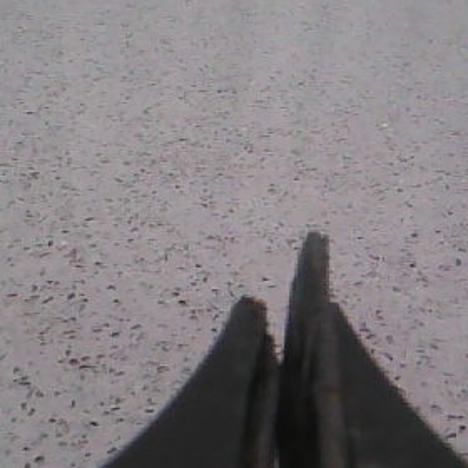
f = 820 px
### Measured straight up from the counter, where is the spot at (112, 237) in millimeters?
0 millimetres

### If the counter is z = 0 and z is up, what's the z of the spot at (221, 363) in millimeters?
81 millimetres

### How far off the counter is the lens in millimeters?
149 millimetres

